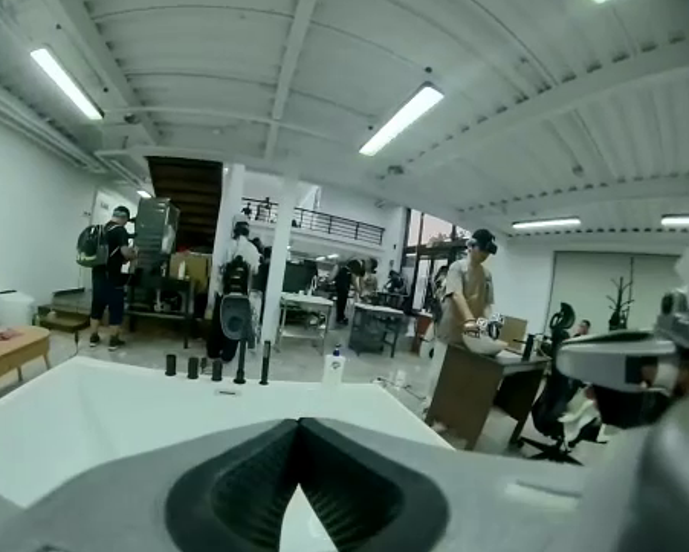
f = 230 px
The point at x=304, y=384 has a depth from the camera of 0.94 m.
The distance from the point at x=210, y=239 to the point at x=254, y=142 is 2.18 m.
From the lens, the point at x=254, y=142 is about 2.85 m away.
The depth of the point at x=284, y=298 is 3.01 m.
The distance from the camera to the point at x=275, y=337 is 3.07 m.
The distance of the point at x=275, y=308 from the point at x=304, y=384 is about 2.27 m.
